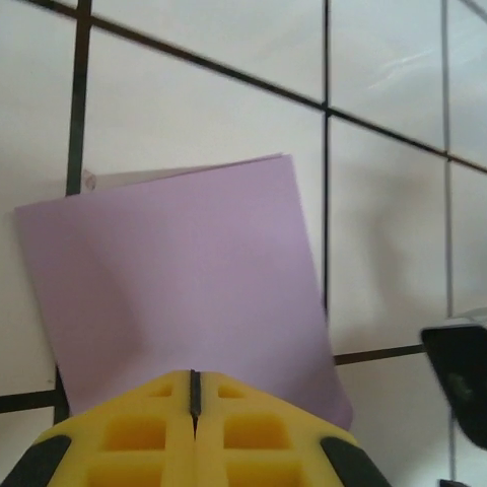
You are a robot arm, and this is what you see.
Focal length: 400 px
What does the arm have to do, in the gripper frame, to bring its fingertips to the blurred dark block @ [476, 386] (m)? right by 0.088; down by 0.023; forward by 0.024
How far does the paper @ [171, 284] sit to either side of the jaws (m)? left by 0.007
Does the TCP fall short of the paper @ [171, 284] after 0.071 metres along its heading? nope
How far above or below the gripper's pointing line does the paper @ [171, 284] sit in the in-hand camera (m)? up by 0.009
